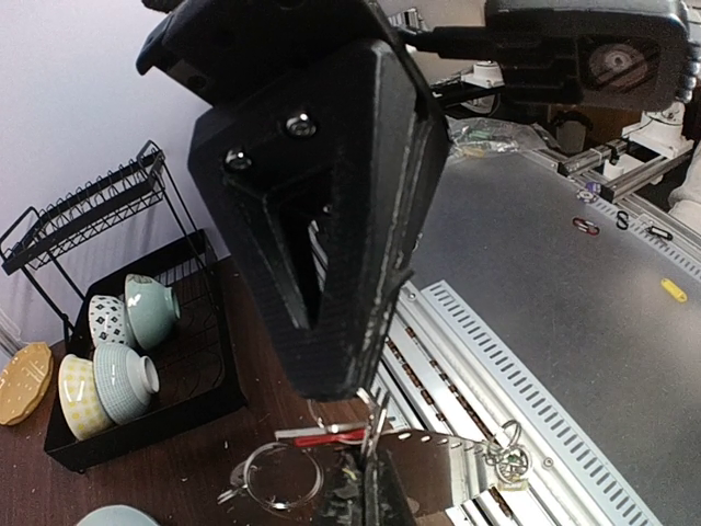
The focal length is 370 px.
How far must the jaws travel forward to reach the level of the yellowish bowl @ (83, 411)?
The yellowish bowl @ (83, 411) is 16.7 cm ahead.
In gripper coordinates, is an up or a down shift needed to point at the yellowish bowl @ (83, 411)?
Move down.
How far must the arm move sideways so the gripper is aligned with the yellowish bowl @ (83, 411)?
Something like 33.7 cm left.
